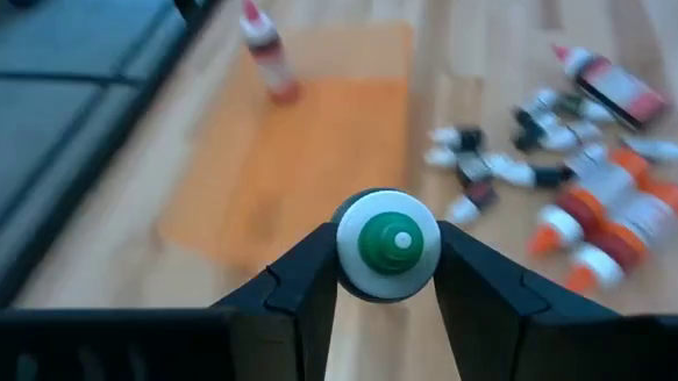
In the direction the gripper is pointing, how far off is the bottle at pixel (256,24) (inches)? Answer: 11.7
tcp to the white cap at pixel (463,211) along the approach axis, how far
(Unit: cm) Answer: 18.6
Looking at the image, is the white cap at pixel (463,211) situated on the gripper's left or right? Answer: right
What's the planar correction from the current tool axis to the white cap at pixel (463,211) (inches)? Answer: right by 3.1, down by 3.1
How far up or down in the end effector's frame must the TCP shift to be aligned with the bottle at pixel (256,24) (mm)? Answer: up by 69
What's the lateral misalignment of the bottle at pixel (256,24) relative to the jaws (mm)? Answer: left by 106
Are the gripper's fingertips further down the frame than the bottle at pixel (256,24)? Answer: yes
